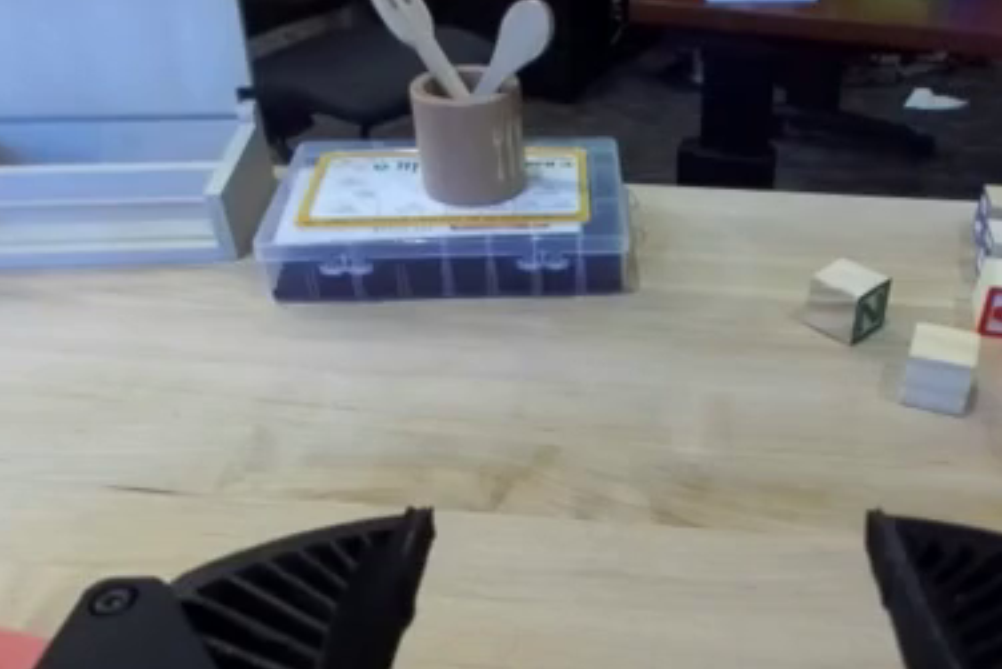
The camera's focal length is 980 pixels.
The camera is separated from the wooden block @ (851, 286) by 495 millimetres.
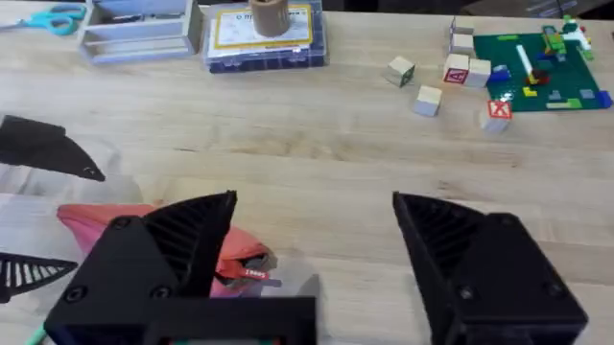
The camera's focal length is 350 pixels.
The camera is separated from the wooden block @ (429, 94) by 504 millimetres.
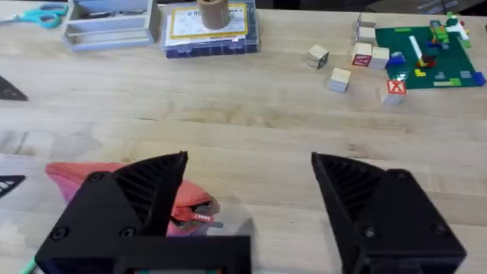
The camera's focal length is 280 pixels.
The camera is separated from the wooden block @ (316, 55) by 529 millimetres.
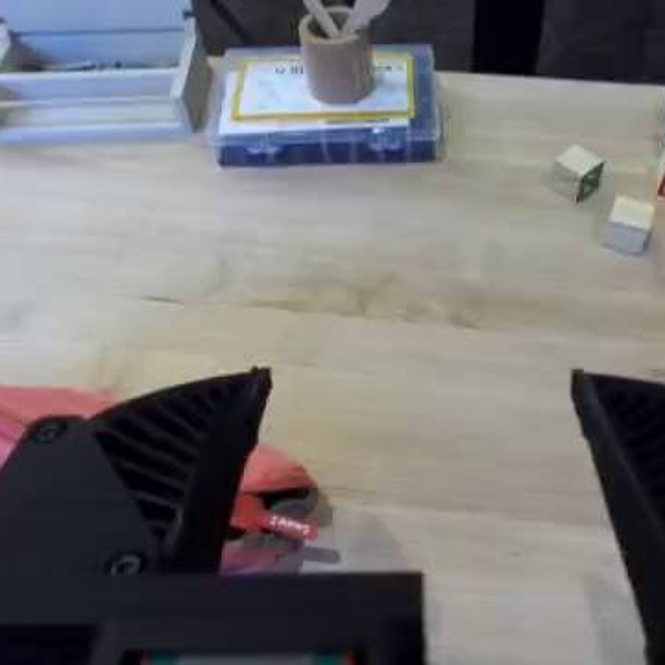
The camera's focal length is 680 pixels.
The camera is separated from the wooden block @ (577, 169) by 547 millimetres.
